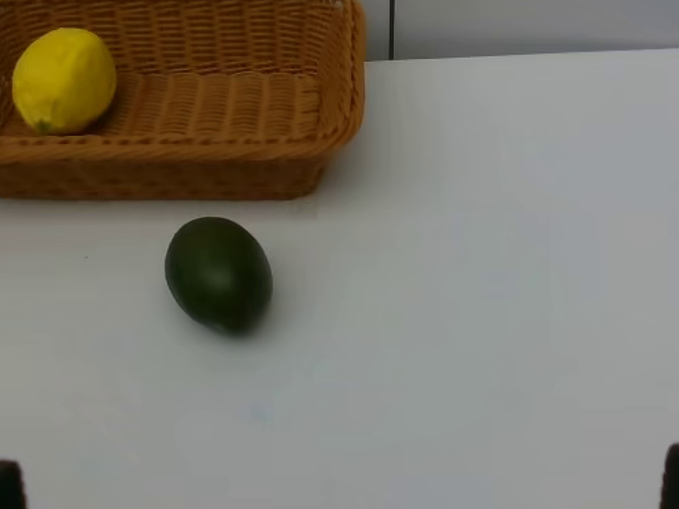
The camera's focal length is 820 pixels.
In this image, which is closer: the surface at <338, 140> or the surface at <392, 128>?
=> the surface at <338, 140>
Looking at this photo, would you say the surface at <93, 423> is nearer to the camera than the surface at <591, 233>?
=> yes
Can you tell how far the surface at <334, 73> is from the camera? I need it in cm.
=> 64.1 centimeters
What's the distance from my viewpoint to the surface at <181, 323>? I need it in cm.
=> 50.2 centimeters
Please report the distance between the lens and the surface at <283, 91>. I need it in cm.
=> 69.2 centimeters
